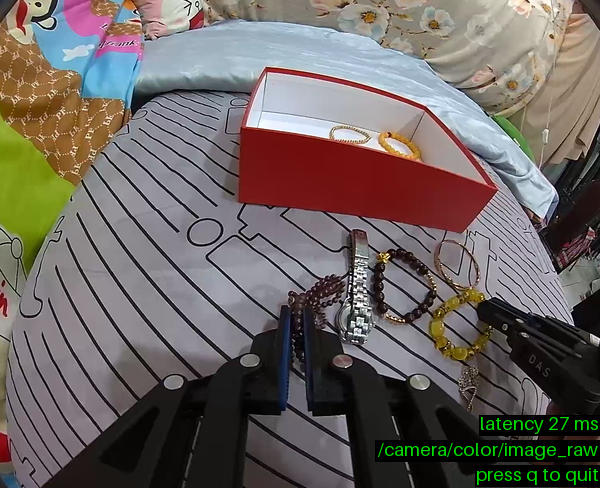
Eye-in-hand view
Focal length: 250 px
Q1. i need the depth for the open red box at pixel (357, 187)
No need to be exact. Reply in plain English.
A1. 7 in.

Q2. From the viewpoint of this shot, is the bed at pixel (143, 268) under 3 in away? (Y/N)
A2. N

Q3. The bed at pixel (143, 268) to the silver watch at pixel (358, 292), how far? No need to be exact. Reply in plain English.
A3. 6 in or so.

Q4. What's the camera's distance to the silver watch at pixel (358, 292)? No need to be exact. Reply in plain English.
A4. That's 6 in.

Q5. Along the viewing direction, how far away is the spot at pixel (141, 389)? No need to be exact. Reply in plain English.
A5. The camera is 4 in from the spot at pixel (141, 389).

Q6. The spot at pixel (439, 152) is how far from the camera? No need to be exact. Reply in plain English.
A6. I'd say 10 in.

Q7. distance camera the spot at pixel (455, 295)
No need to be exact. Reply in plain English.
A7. Depth: 7 in.

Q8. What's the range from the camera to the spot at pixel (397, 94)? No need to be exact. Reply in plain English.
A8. Roughly 15 in from the viewpoint.

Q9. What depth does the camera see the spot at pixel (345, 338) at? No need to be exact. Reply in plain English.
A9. 6 in from the camera.

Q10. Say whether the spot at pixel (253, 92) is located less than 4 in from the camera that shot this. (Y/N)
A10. N

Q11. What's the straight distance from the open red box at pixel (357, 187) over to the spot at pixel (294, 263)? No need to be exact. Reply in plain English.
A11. 3 in or so.

